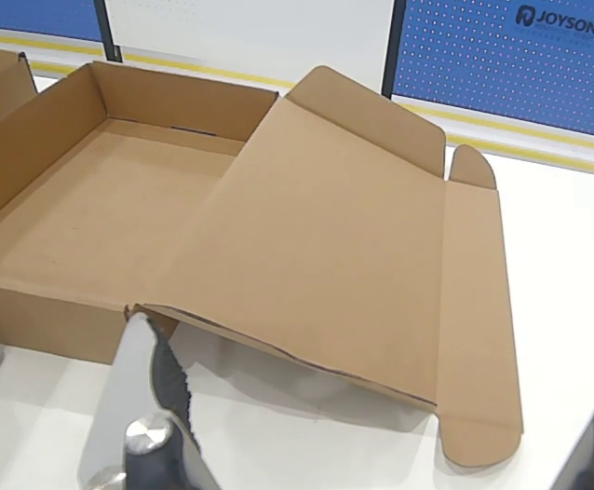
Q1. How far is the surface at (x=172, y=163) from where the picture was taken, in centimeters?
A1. 52.1

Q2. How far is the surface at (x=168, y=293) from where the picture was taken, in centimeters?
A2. 29.3

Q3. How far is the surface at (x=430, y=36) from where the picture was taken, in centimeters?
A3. 219.8

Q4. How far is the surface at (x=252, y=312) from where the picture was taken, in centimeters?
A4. 29.4

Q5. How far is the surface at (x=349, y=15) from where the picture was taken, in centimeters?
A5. 225.2

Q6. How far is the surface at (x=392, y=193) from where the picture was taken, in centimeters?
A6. 44.9

